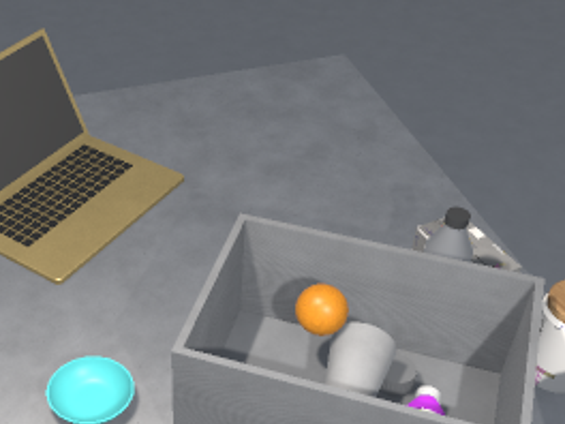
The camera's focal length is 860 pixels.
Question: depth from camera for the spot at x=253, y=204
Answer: It's about 1.4 meters away.

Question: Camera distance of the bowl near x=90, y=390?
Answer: That's 1.1 meters.

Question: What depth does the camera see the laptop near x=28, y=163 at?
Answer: Maybe 1.4 meters.

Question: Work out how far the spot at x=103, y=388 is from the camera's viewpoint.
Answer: About 1.1 meters from the camera.

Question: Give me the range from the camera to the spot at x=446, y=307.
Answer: Somewhere near 1.1 meters.

